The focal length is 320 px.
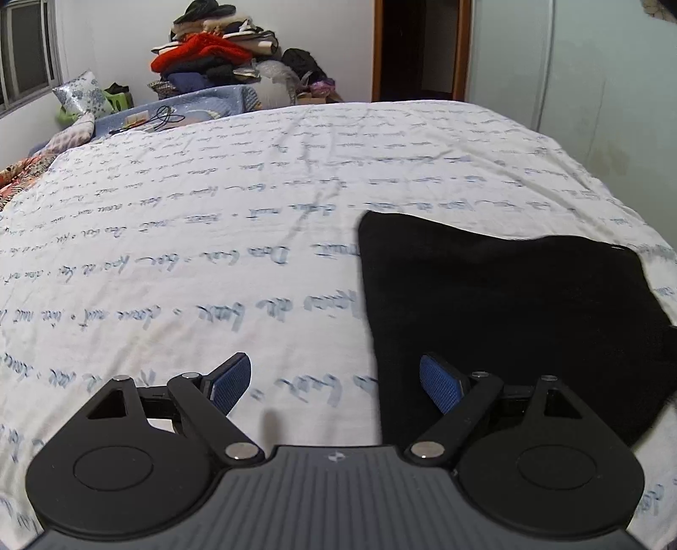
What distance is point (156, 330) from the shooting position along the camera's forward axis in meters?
0.204

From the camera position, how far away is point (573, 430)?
0.177ft

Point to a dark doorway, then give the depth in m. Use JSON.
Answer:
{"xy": [419, 51], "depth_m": 3.080}

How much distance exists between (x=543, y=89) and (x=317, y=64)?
191.2cm

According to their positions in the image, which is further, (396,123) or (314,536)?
(396,123)

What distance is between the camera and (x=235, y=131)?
57.3 cm

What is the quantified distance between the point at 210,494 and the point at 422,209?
318 mm

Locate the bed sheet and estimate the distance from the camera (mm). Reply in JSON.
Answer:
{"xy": [212, 237], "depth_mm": 292}

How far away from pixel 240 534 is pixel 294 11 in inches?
113.87

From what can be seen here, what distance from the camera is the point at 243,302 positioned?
0.754 ft

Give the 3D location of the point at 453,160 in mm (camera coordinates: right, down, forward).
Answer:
(170, -178, 418)

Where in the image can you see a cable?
[163, 116]

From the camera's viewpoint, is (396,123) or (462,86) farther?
(462,86)

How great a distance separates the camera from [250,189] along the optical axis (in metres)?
0.364

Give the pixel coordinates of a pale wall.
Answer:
(614, 106)

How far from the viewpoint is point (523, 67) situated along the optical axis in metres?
0.841

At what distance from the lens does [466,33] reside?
3.918 feet

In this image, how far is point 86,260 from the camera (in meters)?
0.273

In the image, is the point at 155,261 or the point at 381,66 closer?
the point at 155,261

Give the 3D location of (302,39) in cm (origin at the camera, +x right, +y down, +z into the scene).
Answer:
(-28.0, -199.4, 203.7)

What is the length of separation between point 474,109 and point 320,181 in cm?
54.7
